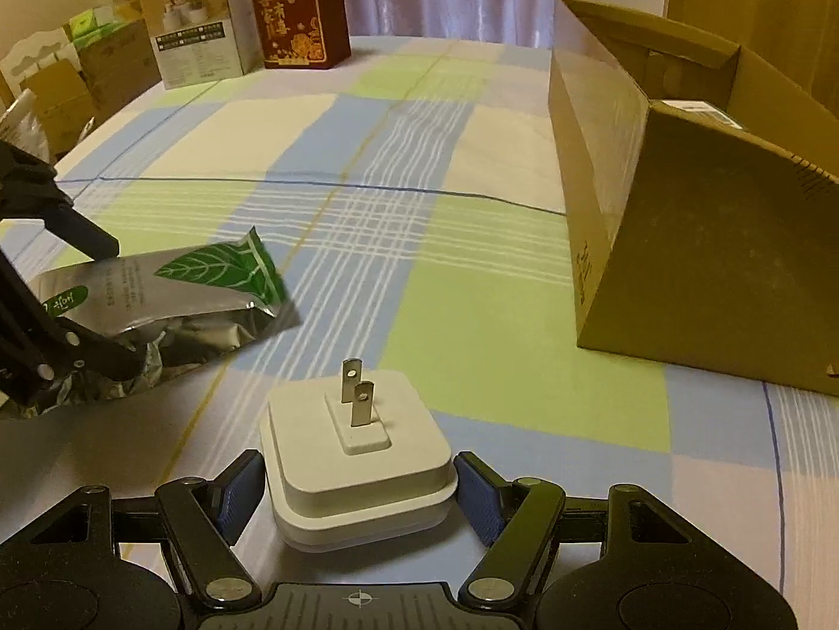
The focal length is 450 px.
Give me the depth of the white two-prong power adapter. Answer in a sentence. The white two-prong power adapter has a depth from the camera of 4.8 inches.
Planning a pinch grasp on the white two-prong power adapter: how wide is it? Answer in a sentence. A gripper closing on the white two-prong power adapter needs an opening of about 2.1 inches.
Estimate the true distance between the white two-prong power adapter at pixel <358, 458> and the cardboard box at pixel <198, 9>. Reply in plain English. Straight-line distance, the white two-prong power adapter at pixel <358, 458> to the cardboard box at pixel <198, 9>: 24.1 inches.
